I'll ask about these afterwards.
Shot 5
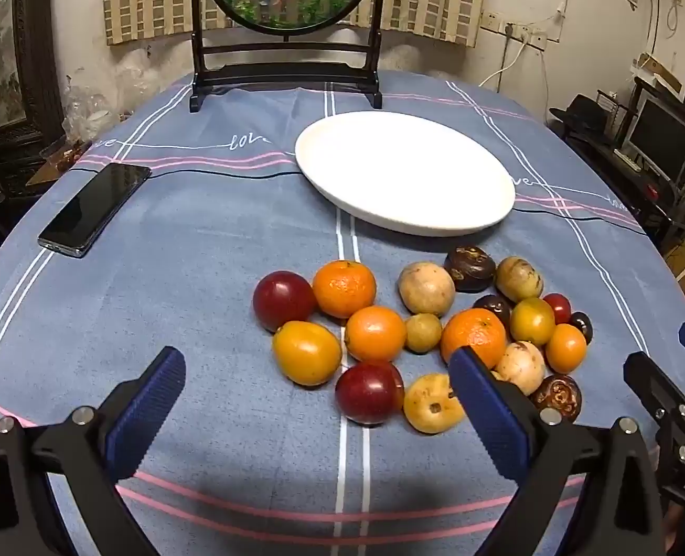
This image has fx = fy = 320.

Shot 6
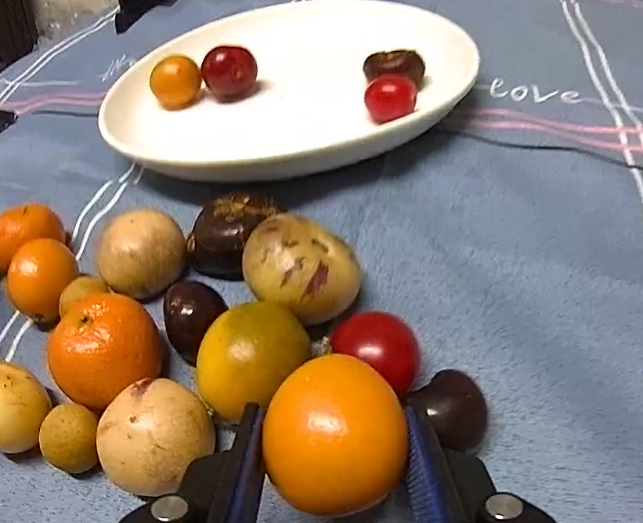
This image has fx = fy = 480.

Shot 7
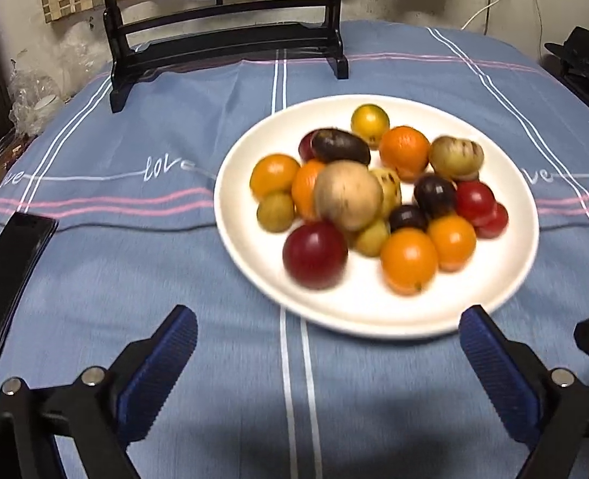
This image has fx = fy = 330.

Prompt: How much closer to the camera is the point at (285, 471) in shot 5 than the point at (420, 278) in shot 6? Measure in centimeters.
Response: 4.3 centimeters.

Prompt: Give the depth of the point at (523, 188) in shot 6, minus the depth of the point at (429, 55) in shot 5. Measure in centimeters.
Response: -79.7 centimeters.

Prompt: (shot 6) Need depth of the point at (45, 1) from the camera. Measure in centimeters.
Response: 135.4 centimeters.

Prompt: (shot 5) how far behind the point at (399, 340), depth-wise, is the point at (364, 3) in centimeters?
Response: 61.2 centimeters.

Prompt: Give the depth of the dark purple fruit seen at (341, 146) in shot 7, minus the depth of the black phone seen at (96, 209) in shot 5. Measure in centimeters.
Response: -4.8 centimeters.

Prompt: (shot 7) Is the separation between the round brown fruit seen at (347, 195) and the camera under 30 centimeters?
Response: Yes.

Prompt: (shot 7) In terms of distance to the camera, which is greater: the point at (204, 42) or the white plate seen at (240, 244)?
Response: The point at (204, 42).

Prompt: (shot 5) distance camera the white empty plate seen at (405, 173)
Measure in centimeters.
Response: 36.6 centimeters.

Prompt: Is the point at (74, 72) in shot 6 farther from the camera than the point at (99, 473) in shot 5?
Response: Yes.

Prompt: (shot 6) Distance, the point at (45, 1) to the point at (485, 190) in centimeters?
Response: 181.5 centimeters.

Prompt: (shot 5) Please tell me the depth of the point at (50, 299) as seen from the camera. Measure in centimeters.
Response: 19.9 centimeters.

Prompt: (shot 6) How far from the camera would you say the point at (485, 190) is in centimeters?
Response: 22.9 centimeters.

